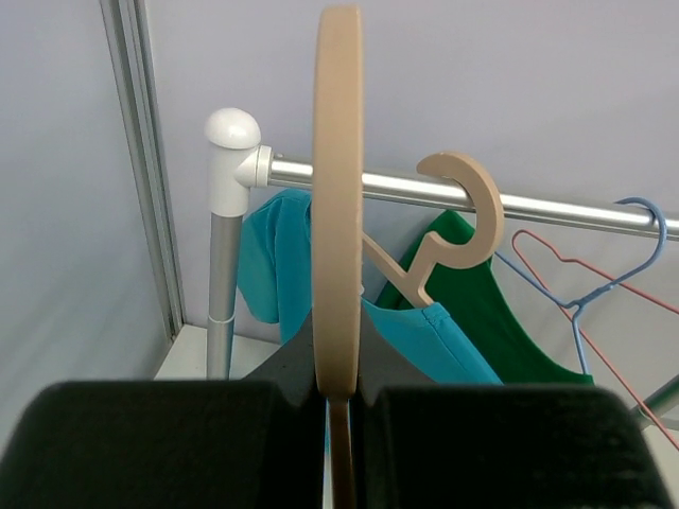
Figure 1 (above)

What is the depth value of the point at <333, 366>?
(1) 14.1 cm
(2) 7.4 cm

2

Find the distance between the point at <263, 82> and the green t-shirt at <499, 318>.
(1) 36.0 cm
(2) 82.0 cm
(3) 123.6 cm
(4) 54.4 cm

1

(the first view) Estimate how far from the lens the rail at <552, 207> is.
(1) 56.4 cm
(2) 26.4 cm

2

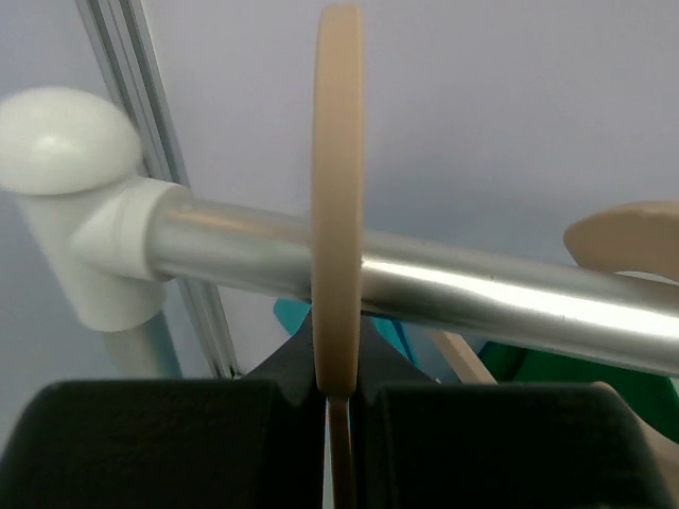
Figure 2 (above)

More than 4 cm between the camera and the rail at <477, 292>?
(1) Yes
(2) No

1

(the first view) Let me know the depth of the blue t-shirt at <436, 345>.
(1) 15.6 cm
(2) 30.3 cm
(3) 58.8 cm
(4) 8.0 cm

2

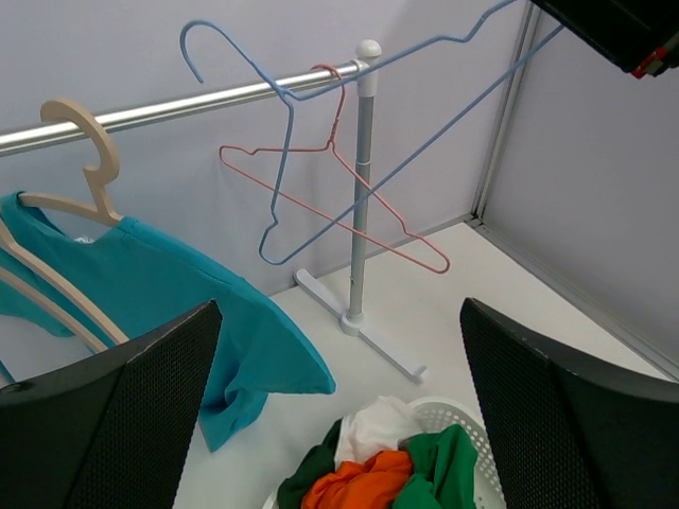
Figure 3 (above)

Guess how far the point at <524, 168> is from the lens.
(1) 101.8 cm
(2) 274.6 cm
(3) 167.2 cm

1

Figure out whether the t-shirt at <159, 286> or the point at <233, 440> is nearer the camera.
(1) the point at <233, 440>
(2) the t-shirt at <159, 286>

2

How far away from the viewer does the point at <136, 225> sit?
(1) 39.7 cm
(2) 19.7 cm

1

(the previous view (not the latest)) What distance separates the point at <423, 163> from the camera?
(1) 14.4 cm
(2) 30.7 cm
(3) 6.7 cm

2

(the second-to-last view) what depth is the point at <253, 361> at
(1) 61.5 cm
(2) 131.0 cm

1

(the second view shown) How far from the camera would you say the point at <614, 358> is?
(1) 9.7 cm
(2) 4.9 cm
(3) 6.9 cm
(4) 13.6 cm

1

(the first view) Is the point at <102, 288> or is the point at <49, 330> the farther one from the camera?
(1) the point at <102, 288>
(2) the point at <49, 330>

1

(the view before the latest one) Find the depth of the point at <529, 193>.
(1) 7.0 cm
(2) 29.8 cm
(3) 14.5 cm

2

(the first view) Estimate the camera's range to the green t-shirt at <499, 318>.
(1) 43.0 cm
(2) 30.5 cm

1

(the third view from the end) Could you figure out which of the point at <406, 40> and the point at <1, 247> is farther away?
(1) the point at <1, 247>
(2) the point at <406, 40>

2

